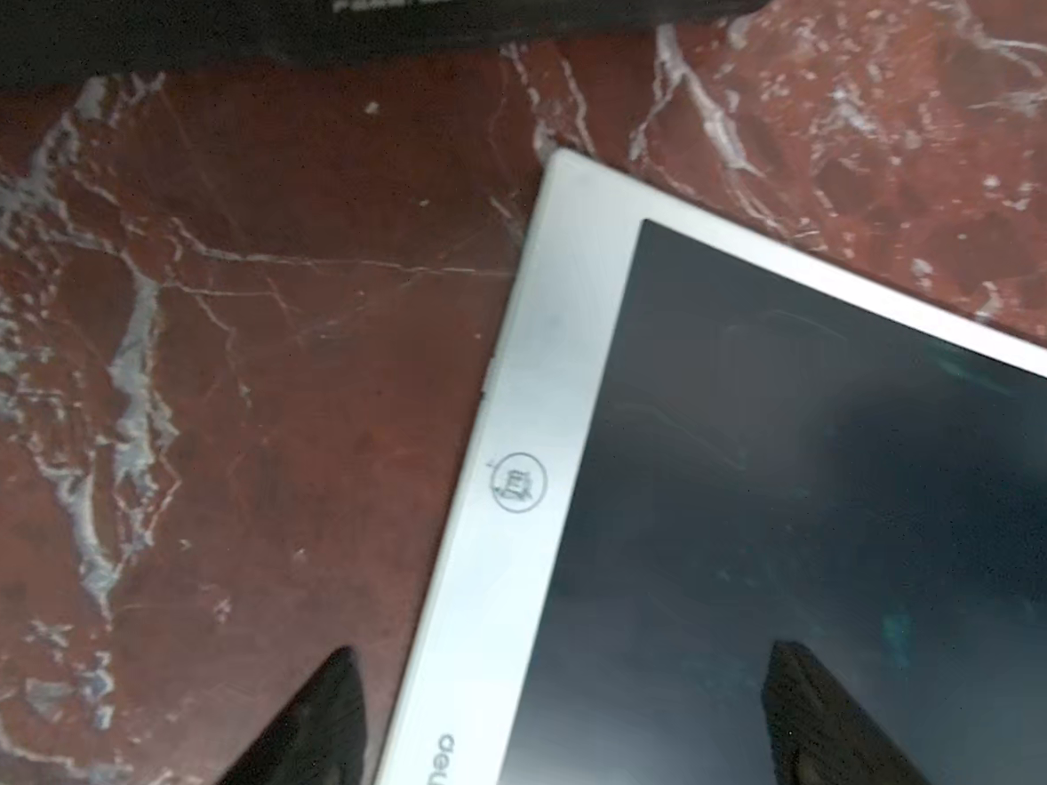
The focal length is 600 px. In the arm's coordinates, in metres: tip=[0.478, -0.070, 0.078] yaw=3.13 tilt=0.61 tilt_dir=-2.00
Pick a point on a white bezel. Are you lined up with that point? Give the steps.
White bezel: pixel (470, 656)
Going straight down, the gripper lands at: (507, 570)
Offset right in the picture: about -0.009 m
Offset up in the picture: about -0.018 m
Picture right, in the arm's axes = (cos(yaw), sin(yaw)) = (cos(3.13), sin(3.13)) = (-1.000, 0.012)
Picture up, in the arm's axes = (-sin(yaw), cos(yaw)) = (-0.012, -1.000)
Move = offset right * picture right + offset up * picture up = -0.009 * (-1.000, 0.012) + (-0.018) * (-0.012, -1.000) = (0.009, 0.018) m
Target = tip + move = (0.478, -0.070) + (0.009, 0.018) = (0.487, -0.052) m
Distance to move = sqrt(0.009^2 + 0.018^2) = 0.02012 m
Lined up (within 0.02 m)? 0.02012 >= 0.02, so no
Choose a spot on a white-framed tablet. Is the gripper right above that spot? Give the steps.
White-framed tablet: pixel (766, 452)
Going straight down, the gripper lands at: (507, 570)
Offset right in the picture: about 0.071 m
Offset up in the picture: about 0.025 m
Picture right, in the arm's axes = (cos(yaw), sin(yaw)) = (cos(3.13), sin(3.13)) = (-1.000, 0.012)
Picture up, in the arm's axes = (-sin(yaw), cos(yaw)) = (-0.012, -1.000)
Move = offset right * picture right + offset up * picture up = 0.071 * (-1.000, 0.012) + 0.025 * (-0.012, -1.000) = (-0.071, -0.024) m
Target = tip + move = (0.478, -0.070) + (-0.071, -0.024) = (0.407, -0.094) m
Distance to move = sqrt((-0.071)^2 + (-0.024)^2) = 0.075 m
Lined up (within 0.02 m)? 0.075 >= 0.02, so no
